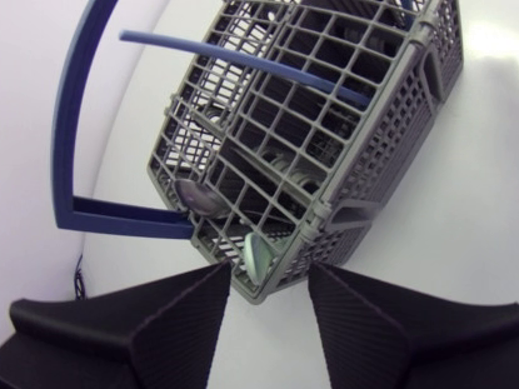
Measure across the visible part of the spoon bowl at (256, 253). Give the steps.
Real span ≈ 2.6 cm
Edge pixels: (258, 235), (258, 285)
Span in pixels = 285 − 235 = 50 px
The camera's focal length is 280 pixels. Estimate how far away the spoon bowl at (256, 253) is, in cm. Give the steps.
Distance from the camera = focal length × real span ÷ span in pixels = 280 × 2.6 ÷ 50 = 14.6 cm
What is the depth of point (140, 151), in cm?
46.8
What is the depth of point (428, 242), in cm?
19.4
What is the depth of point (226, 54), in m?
0.096
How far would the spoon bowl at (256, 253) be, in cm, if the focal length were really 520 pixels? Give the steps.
Distance from the camera = focal length × real span ÷ span in pixels = 520 × 2.6 ÷ 50 = 27.0 cm
